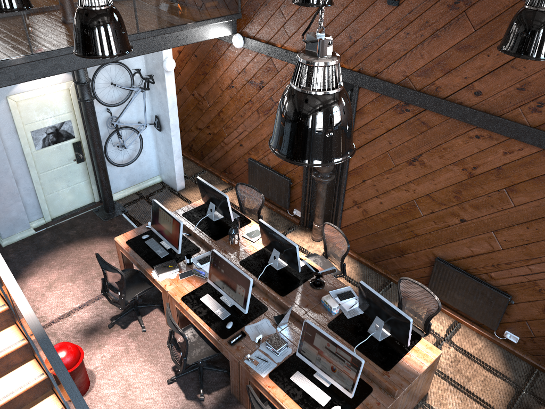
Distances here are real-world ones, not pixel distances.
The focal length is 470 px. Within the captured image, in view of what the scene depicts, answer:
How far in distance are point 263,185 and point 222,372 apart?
360cm

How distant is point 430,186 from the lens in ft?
19.7

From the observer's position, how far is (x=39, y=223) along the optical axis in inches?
312

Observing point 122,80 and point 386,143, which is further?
point 122,80

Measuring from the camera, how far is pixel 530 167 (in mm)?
5012

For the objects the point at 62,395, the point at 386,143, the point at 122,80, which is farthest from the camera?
the point at 122,80

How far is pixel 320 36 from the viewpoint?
2.13m

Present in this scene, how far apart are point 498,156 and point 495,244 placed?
3.69ft

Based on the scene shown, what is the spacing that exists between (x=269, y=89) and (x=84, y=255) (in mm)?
3877

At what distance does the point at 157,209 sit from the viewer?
20.9 feet

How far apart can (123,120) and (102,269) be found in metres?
3.17

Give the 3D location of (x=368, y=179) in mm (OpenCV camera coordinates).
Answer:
(1357, -359, 6703)

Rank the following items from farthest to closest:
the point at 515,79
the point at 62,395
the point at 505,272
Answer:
the point at 505,272 → the point at 515,79 → the point at 62,395

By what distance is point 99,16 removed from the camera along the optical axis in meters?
3.42

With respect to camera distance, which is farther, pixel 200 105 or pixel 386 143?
pixel 200 105

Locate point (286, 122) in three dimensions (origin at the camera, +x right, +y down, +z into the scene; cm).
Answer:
(7, -39, 226)

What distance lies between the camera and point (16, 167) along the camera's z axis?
729 centimetres

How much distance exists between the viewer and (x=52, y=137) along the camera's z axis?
24.6 feet

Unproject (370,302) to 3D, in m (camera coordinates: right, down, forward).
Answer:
(1.07, 1.06, 5.14)

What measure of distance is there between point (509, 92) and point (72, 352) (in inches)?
211

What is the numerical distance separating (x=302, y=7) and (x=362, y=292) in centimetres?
383

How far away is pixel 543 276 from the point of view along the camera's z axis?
539cm
